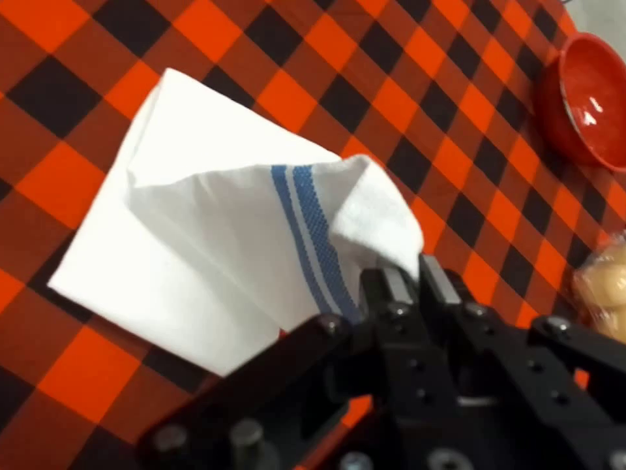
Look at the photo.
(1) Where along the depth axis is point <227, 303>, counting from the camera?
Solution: Roughly 321 millimetres.
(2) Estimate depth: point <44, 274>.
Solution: Roughly 278 millimetres.
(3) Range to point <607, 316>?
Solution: Roughly 479 millimetres.
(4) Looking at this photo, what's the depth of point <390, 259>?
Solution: Roughly 161 millimetres.
